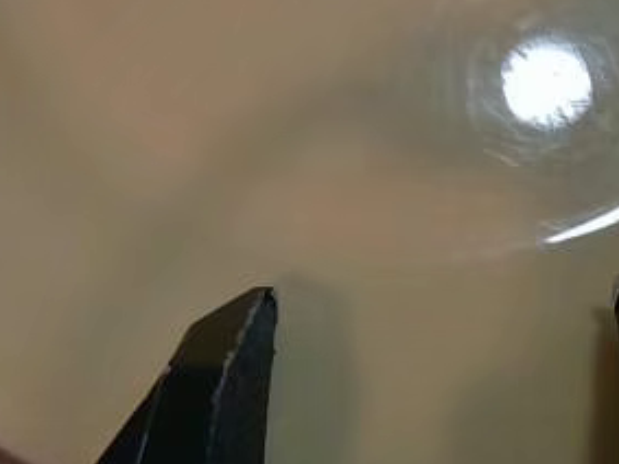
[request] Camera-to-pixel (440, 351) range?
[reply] About 107 millimeters.
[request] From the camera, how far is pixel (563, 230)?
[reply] Roughly 111 millimeters from the viewpoint.
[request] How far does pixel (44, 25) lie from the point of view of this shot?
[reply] Looks like 128 millimeters.
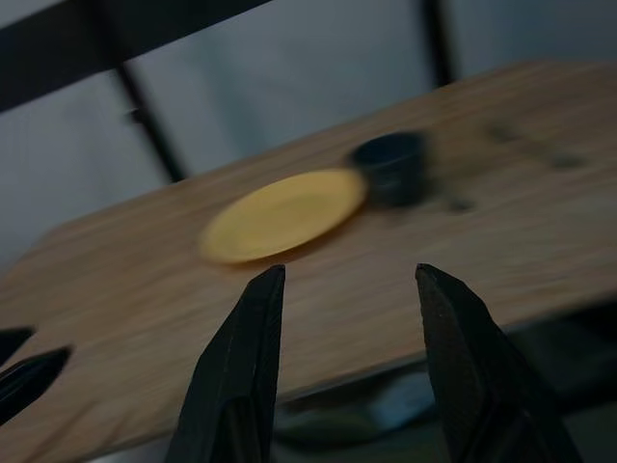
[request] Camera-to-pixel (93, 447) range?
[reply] About 270 millimeters.
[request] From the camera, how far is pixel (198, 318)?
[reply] Roughly 369 millimeters from the viewpoint.
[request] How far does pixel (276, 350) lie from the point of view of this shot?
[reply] Looks like 84 millimeters.
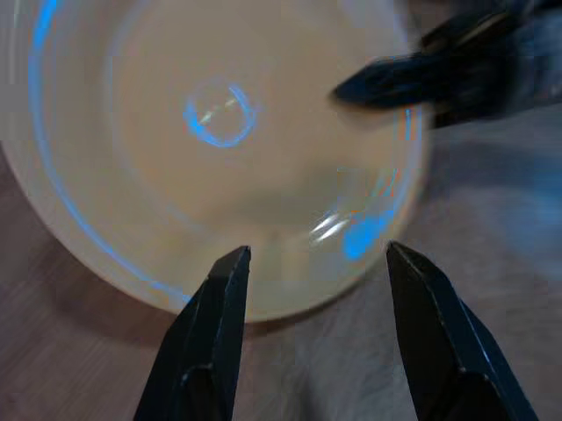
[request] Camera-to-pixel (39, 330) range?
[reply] About 179 millimeters.
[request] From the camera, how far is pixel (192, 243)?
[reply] Roughly 166 millimeters from the viewpoint.
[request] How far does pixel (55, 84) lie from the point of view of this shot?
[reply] Looks like 138 millimeters.
